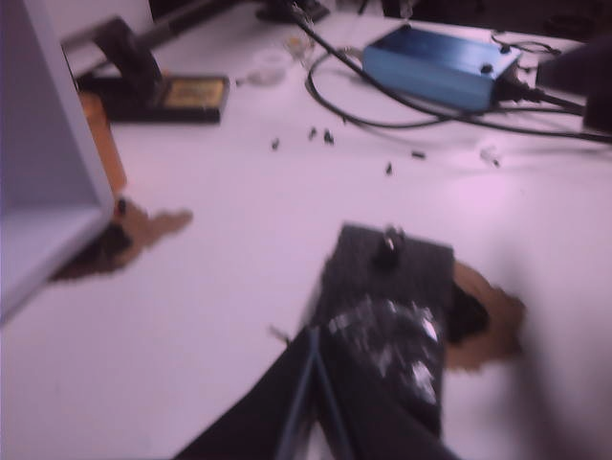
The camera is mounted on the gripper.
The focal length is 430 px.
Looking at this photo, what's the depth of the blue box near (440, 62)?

0.433 m

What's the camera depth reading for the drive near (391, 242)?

0.239 m

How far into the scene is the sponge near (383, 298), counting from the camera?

0.218 m

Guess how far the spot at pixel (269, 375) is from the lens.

0.075 m

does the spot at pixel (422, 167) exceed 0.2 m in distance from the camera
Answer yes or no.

Yes

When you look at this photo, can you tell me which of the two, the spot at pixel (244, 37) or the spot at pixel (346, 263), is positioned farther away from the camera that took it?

The spot at pixel (244, 37)

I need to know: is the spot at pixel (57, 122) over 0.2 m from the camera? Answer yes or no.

Yes

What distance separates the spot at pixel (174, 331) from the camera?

0.246 m

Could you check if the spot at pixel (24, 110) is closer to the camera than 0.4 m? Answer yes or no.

Yes

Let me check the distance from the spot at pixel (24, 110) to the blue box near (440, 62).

0.359 m

